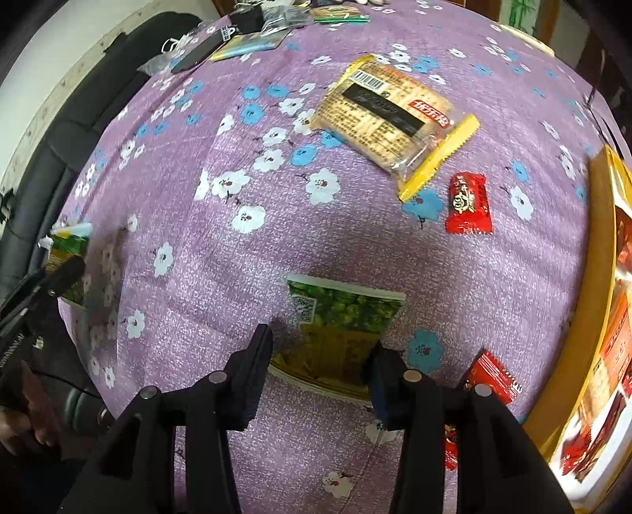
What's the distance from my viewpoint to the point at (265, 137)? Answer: ~16.0 centimetres.
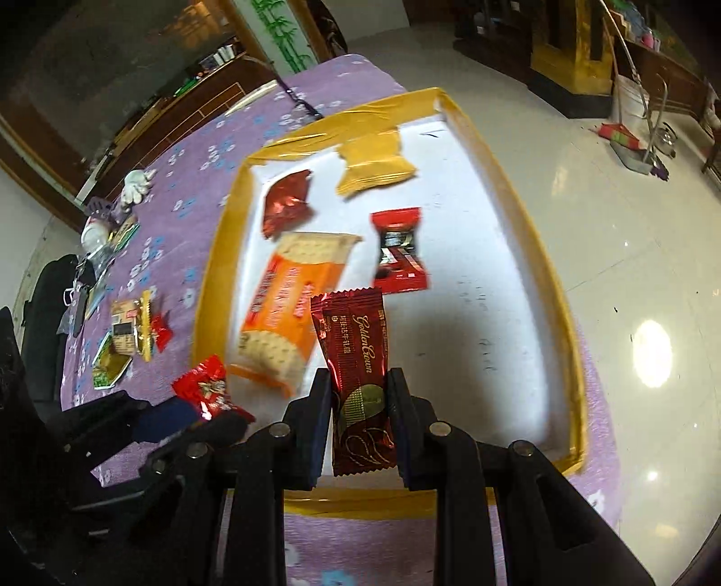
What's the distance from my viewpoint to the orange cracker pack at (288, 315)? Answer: ~18.2 centimetres.
